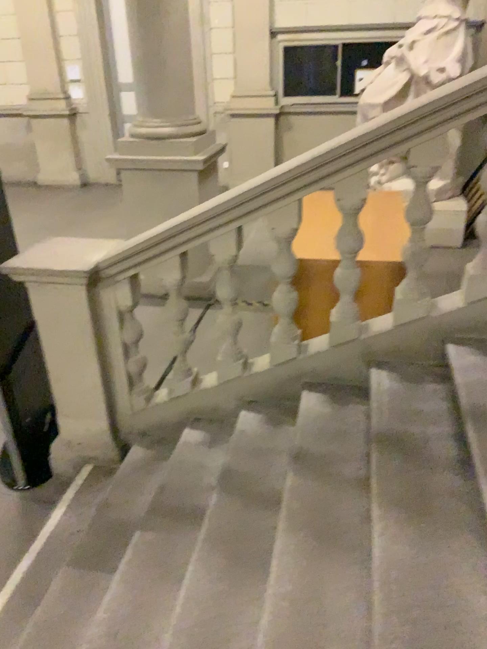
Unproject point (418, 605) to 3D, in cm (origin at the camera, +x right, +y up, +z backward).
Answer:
(44, -72, -136)

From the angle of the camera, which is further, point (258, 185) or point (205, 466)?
point (205, 466)

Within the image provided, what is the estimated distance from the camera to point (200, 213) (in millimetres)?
2303

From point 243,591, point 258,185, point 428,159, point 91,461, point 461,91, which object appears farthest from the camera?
point 91,461

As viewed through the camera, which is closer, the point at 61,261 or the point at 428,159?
the point at 428,159

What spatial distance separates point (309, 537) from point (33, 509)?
1756 millimetres

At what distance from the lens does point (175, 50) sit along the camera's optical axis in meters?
4.49

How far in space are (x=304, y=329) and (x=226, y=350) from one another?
16.5 inches

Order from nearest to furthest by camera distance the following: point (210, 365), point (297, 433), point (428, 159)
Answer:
point (428, 159) → point (297, 433) → point (210, 365)

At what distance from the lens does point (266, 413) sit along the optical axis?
103 inches

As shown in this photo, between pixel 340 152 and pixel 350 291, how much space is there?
2.04ft

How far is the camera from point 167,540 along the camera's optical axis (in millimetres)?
2084

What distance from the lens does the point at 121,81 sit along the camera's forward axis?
4.64m

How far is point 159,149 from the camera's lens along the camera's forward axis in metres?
4.71

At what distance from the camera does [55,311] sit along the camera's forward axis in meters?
2.63

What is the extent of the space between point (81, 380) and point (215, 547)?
4.18 ft

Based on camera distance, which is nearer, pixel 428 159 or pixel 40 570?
pixel 428 159

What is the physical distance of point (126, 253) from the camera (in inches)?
95.9

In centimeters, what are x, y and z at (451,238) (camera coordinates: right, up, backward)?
(86, 33, -223)

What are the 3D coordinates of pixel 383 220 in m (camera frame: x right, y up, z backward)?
(0.93, 0.64, -3.56)

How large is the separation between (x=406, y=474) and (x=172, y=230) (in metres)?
1.36

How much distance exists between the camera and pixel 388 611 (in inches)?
53.5

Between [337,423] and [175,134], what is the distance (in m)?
3.35
